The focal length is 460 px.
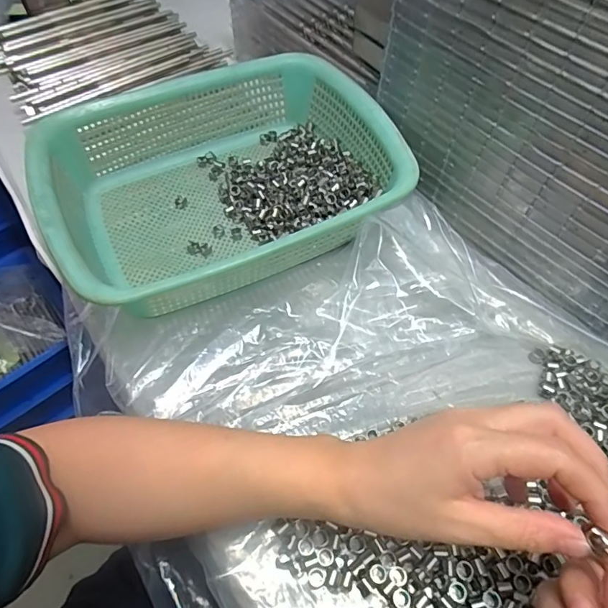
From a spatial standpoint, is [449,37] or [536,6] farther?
[449,37]

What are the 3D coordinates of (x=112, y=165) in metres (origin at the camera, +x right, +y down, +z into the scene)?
(-0.189, -0.137, 0.457)

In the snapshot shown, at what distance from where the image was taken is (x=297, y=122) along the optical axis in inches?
20.01

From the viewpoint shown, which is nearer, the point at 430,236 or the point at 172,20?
the point at 430,236

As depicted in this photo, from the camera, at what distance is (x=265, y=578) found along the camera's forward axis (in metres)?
0.282

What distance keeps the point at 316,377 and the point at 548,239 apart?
20.8 centimetres

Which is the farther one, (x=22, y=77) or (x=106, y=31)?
(x=106, y=31)

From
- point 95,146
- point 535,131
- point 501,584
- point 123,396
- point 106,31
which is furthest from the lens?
point 106,31

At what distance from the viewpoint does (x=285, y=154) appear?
479mm

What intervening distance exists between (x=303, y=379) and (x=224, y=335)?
7.8 centimetres

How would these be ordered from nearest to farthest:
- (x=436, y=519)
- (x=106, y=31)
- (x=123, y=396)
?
(x=436, y=519)
(x=123, y=396)
(x=106, y=31)

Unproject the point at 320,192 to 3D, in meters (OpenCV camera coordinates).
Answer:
(0.016, -0.107, 0.441)

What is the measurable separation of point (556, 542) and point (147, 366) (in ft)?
0.950

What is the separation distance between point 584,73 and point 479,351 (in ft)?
0.662

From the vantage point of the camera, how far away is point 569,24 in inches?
10.57

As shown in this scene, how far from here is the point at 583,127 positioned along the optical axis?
0.292 metres

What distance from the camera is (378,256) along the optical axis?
37.2 centimetres

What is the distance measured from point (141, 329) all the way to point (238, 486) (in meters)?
0.182

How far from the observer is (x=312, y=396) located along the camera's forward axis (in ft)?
1.147

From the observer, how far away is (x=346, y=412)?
0.345 meters

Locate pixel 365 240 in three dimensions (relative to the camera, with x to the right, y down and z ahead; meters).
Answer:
(0.050, -0.051, 0.372)

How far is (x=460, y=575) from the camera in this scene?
0.906ft

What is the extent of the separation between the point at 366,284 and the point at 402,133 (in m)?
0.162
